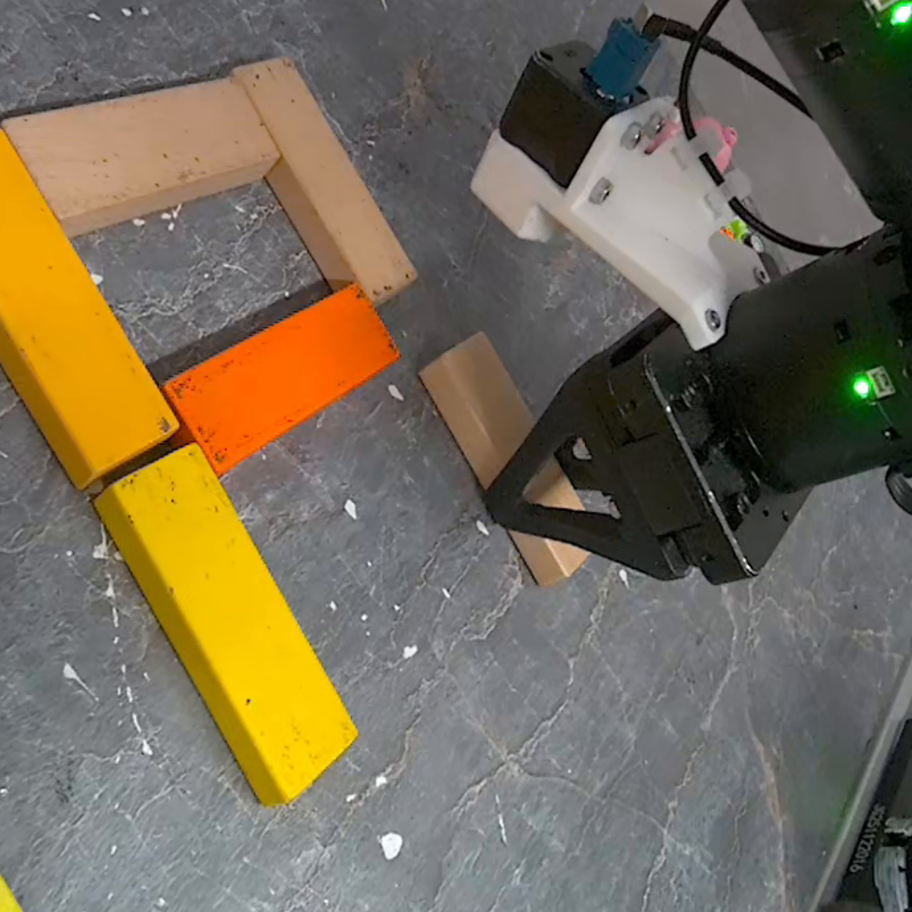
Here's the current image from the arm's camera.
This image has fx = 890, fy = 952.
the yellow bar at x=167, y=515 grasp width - 3.1 cm
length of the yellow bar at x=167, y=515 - 9.0 cm
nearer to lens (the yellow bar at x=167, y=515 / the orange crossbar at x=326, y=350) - The yellow bar
